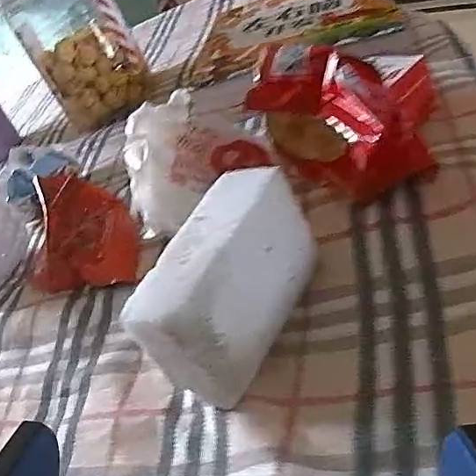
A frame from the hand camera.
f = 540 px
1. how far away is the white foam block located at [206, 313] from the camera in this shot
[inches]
The camera is 6.5 inches from the white foam block located at [206, 313].
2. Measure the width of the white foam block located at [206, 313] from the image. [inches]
I'd put it at 2.0 inches.
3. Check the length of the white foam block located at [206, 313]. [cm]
Roughly 7.8 centimetres at its longest.
